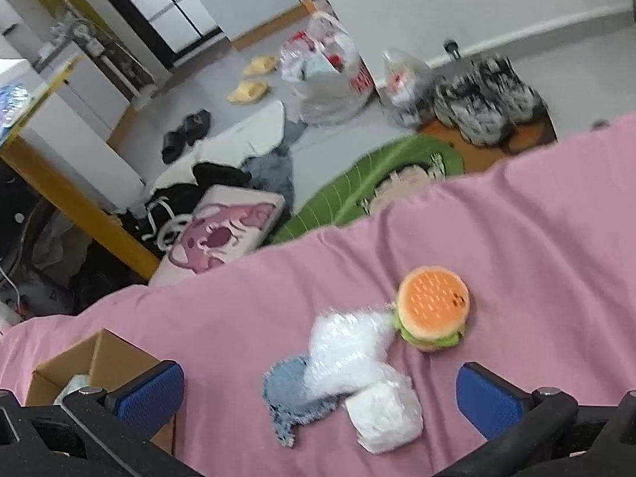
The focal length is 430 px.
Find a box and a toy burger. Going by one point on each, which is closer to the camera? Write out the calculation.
Box: pixel (106, 358), depth ≈ 32.7 cm
Toy burger: pixel (432, 300), depth ≈ 27.6 cm
Depths: 27.6 < 32.7
Closer: toy burger
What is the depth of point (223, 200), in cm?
123.2
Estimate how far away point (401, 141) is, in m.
1.14
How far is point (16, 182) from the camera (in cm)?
122.3
